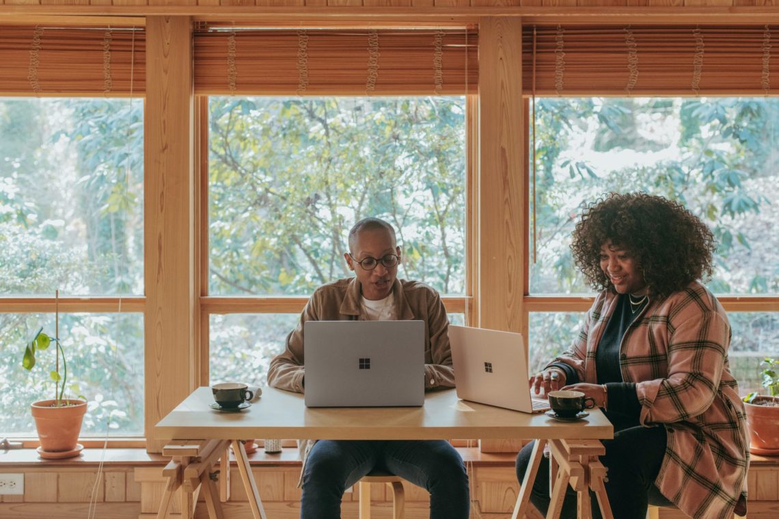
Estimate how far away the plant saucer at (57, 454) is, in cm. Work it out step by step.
Opposite edges: (37, 452), (83, 449)
True size: about 19.1 cm
Size in the image = sqrt((83 - 37)^2 + (452 - 449)^2) = 46 px
Focal length: about 760 px
Depth = focal length * true size / size in the image = 760 * 19.1 / 46 = 315.6 cm
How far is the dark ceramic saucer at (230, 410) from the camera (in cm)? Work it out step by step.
Opposite edges: (210, 406), (251, 406)
True size: about 11.6 cm
Size in the image = 251 - 210 = 41 px
Depth = focal length * true size / size in the image = 760 * 11.6 / 41 = 215.0 cm
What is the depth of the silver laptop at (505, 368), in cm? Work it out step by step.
Opposite edges: (449, 325), (549, 408)
True size: about 36.3 cm
Size in the image = sqrt((549 - 449)^2 + (408 - 325)^2) = 130 px
Depth = focal length * true size / size in the image = 760 * 36.3 / 130 = 212.2 cm
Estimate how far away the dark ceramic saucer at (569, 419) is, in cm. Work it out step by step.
Opposite edges: (544, 414), (589, 415)
True size: about 12.1 cm
Size in the image = sqrt((589 - 544)^2 + (415 - 414)^2) = 45 px
Depth = focal length * true size / size in the image = 760 * 12.1 / 45 = 204.4 cm
